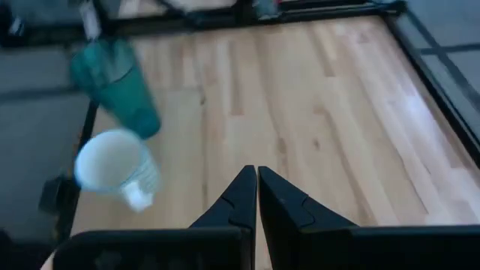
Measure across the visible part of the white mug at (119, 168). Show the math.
Physical size ≈ 7.8 cm
Edge pixels: (109, 193), (134, 133)
Apparent size = √((134 − 109)² + (193 − 133)²) = 65 px
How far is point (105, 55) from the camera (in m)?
0.334
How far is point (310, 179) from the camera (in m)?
0.440
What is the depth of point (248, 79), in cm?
56.2
